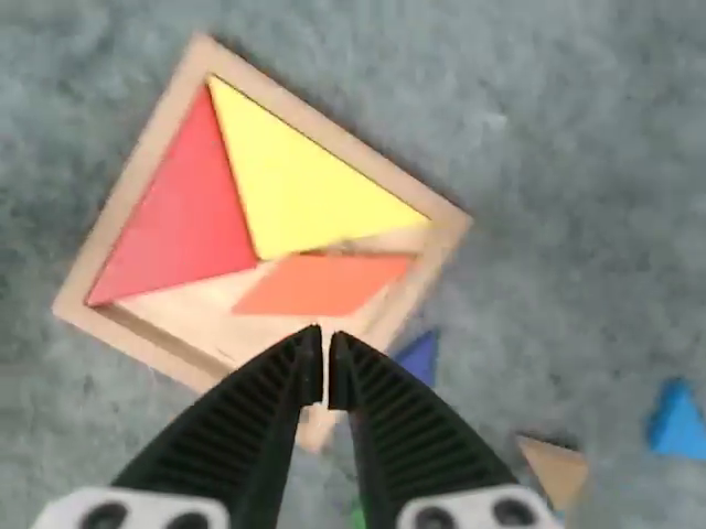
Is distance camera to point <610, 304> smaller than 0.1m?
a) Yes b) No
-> b
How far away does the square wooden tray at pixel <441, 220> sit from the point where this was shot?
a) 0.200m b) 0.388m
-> a
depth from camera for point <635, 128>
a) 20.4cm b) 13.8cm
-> a
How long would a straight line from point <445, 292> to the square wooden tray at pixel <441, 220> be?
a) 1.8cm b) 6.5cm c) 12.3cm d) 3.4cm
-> d
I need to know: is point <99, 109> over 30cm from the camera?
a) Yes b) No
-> b
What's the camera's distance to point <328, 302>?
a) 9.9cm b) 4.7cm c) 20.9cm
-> c
